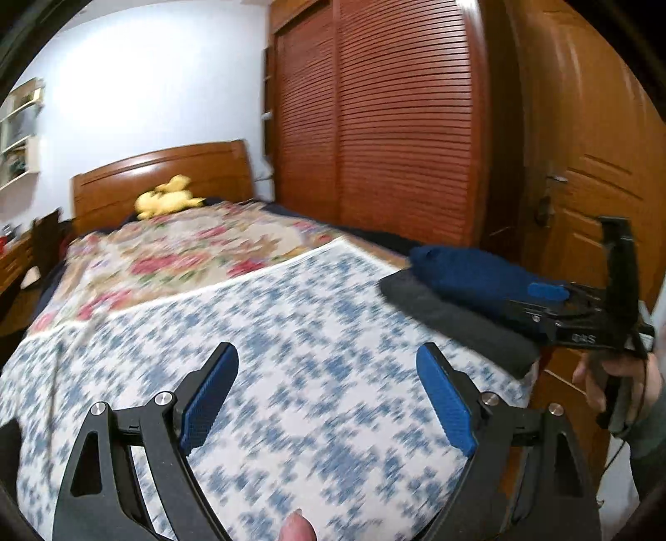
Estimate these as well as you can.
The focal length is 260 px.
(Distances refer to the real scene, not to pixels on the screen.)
### Based on this photo, what's the distance between the point at (287, 329) and the point at (339, 419)?
About 22.9 cm.

### Need depth of the point at (339, 419) from the camera.
About 32.2 cm.

### I'd like to know which is nearer the camera: the point at (287, 329) or the point at (200, 386).
The point at (200, 386).

### What is the depth separation between the point at (510, 122) and the point at (319, 116), the farther of the two?
About 51.5 cm.

